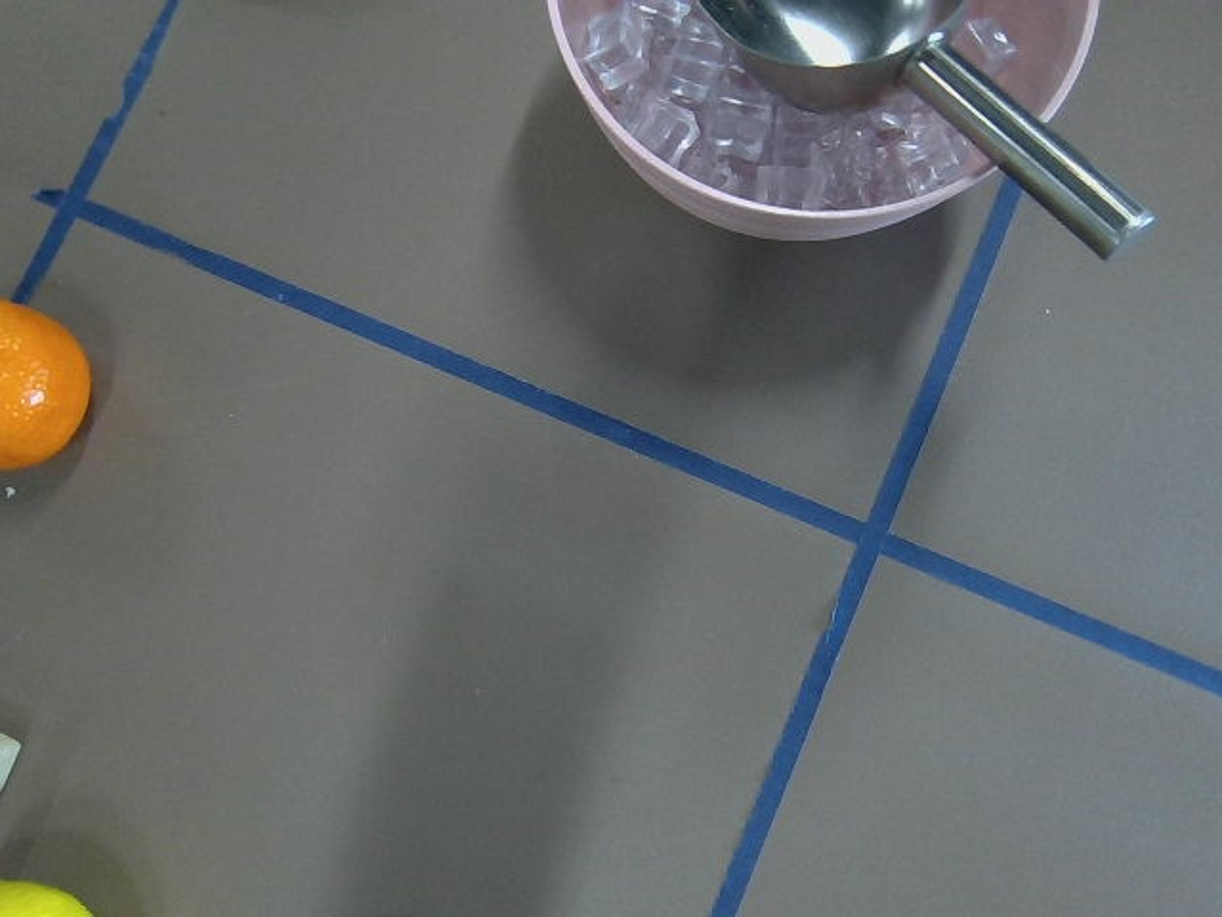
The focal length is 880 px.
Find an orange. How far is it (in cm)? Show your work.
Pixel: (44, 367)
Edge pixels: (45, 318), (45, 459)
Span in pixels = 459 - 318 = 141 px
Physical span ≈ 6.1 cm
Distance from the camera = focal length · physical span / span in pixels = 880 · 6.1 / 141 = 38.1 cm
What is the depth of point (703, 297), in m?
0.399
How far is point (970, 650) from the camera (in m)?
0.377
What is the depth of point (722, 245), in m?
0.402
